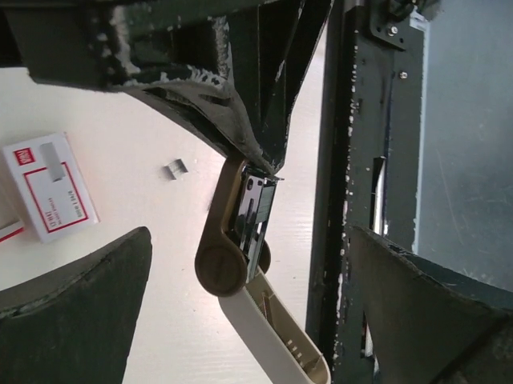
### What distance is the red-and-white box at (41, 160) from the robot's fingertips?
I estimate 0.166 meters.

